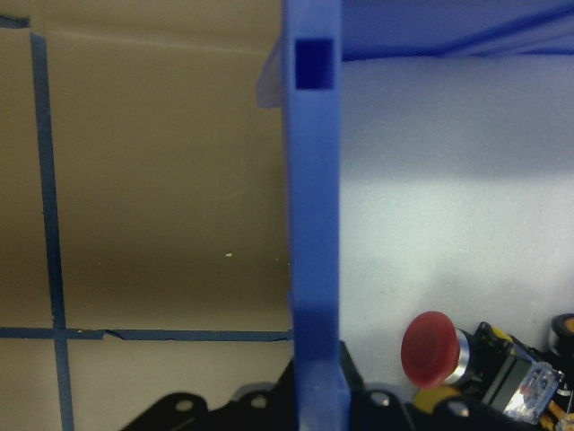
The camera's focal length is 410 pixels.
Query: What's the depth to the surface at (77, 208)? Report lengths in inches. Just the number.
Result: 12.8
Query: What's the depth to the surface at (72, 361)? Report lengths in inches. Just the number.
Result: 14.1
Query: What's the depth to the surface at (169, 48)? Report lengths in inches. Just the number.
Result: 11.9
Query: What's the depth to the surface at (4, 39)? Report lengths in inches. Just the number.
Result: 11.3
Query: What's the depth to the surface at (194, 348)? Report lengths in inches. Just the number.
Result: 14.5
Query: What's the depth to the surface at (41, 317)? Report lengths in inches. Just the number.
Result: 13.6
